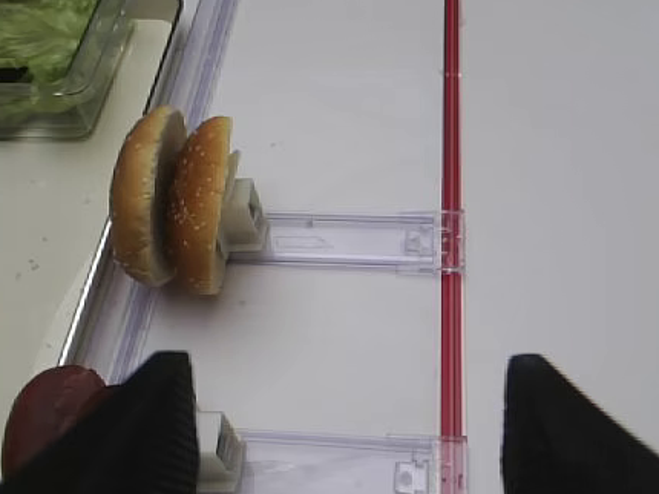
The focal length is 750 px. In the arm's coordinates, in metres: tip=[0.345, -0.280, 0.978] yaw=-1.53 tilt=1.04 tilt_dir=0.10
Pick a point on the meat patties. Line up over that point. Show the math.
Meat patties: pixel (48, 416)
Spot straight below the gripper: below the image
Offset right in the image: about -0.137 m
Offset up in the image: about 0.064 m
Image right, in the arm's axes = (cos(yaw), sin(yaw)) = (cos(-1.53), sin(-1.53)) = (0.041, -0.999)
Image up, in the arm's axes = (-sin(yaw), cos(yaw)) = (0.999, 0.041)
Move = offset right * image right + offset up * image up = -0.137 * (0.041, -0.999) + 0.064 * (0.999, 0.041) = (0.058, 0.139) m
New position = tip + move = (0.345, -0.280) + (0.058, 0.139) = (0.403, -0.141) m
Distance to move = sqrt(0.058^2 + 0.139^2) = 0.151 m
Lined up before moving (within 0.02 m)? 0.151 >= 0.02, so no
